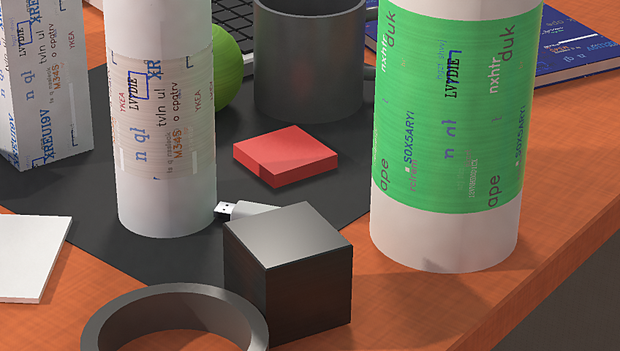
Prompt: Distance of the block at (290, 270) from the lens?
Response: 64.1 cm

Prompt: Distance of the surface at (99, 77) from the lens?
Response: 94.0 cm

Prompt: Distance of the mug at (310, 58) from the lens?
Response: 85.5 cm

Prompt: Distance of the tile at (285, 156) from the lens?
Response: 81.8 cm

Prompt: Distance of the surface at (128, 118) from the lens?
Response: 71.6 cm

Prompt: Distance of the surface at (163, 20) from the lens?
Response: 68.2 cm

Prompt: Determine whether the surface at (362, 66) is located at a distance greater than 40 cm from the camera.
Response: yes

Prompt: For this image, determine the depth of the surface at (191, 180).
Response: 73.8 cm

